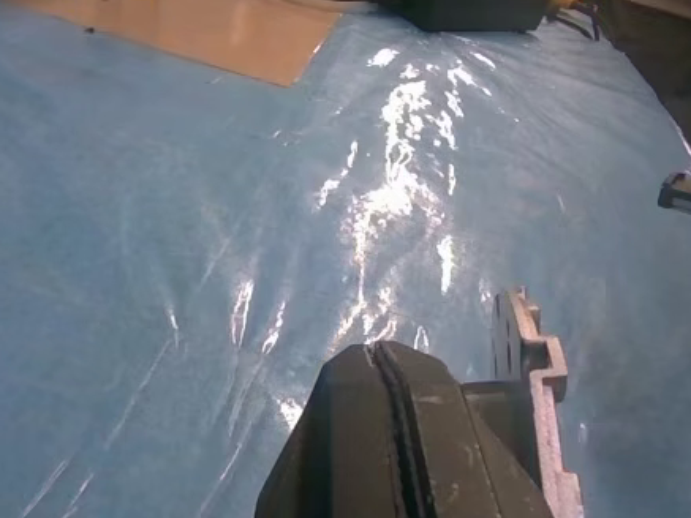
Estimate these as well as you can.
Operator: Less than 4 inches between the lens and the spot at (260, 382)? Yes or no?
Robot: no
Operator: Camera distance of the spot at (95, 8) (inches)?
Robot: 18.2 inches
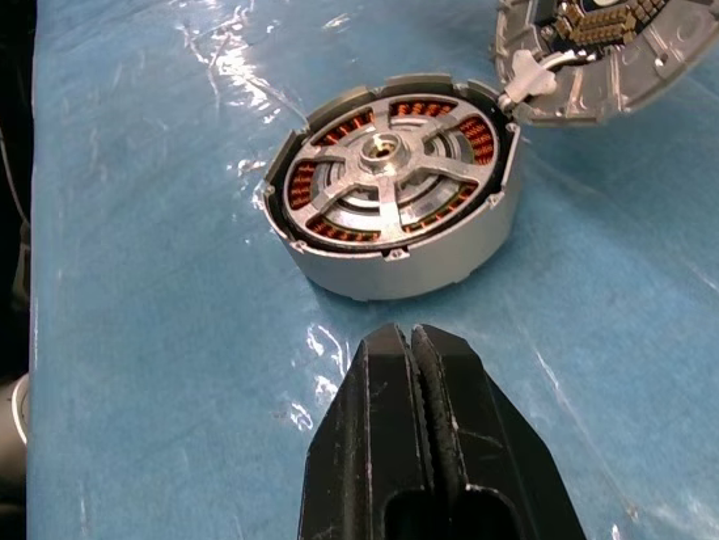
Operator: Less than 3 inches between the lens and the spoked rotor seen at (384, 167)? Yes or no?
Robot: no
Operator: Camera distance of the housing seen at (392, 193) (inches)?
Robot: 7.1 inches
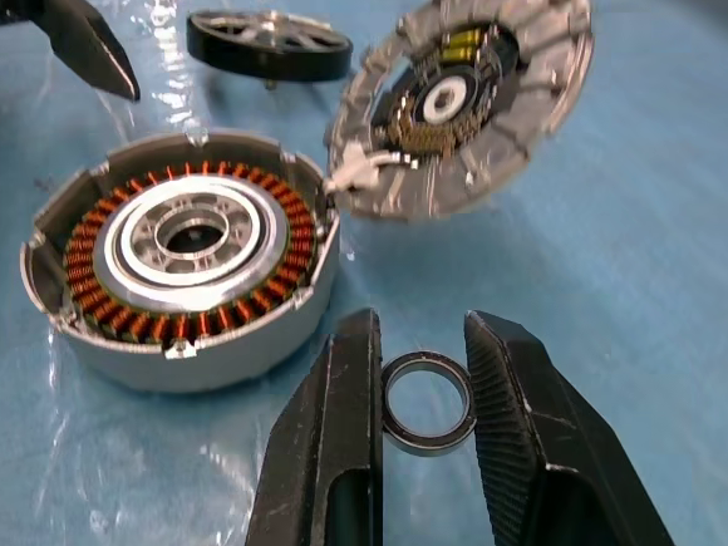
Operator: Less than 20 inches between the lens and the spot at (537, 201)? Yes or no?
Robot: yes
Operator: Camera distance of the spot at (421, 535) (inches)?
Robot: 5.2 inches
